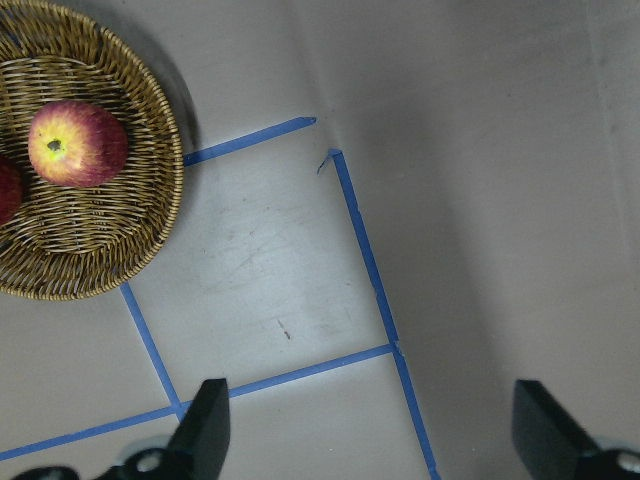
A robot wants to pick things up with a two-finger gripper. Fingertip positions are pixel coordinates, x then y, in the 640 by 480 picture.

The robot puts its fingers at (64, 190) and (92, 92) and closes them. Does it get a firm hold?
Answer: Yes

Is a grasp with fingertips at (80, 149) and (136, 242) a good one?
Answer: No

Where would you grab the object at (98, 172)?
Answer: [[73, 87], [90, 198]]

